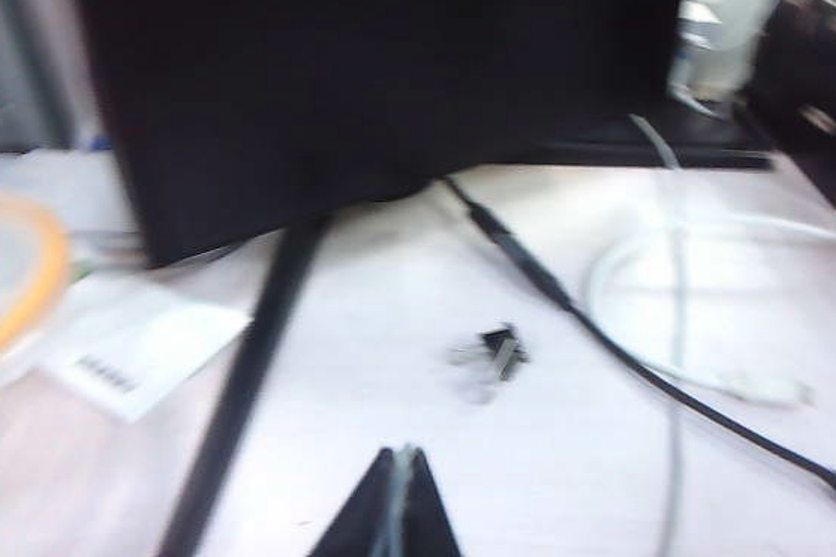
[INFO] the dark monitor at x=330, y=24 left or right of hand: left
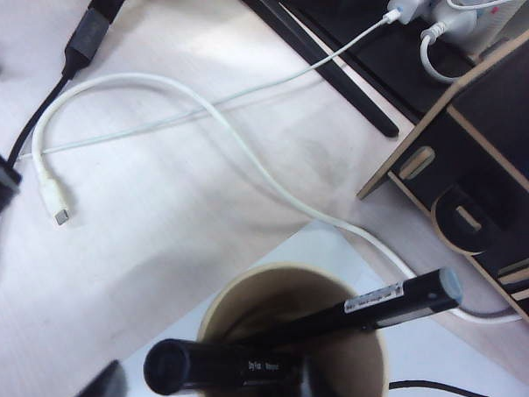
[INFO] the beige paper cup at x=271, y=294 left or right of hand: right
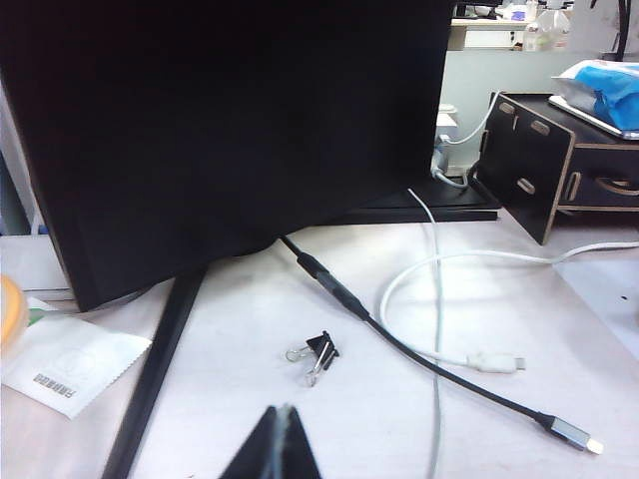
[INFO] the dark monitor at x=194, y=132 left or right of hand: left
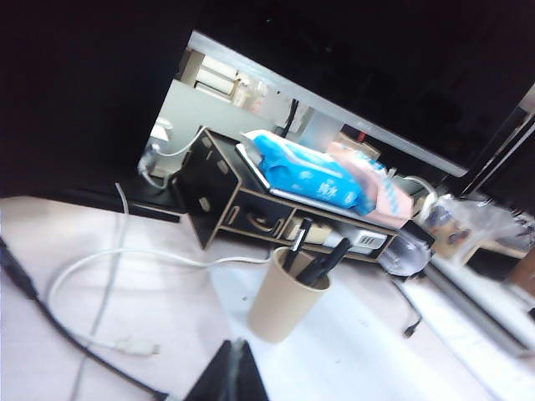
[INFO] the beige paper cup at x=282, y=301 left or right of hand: right
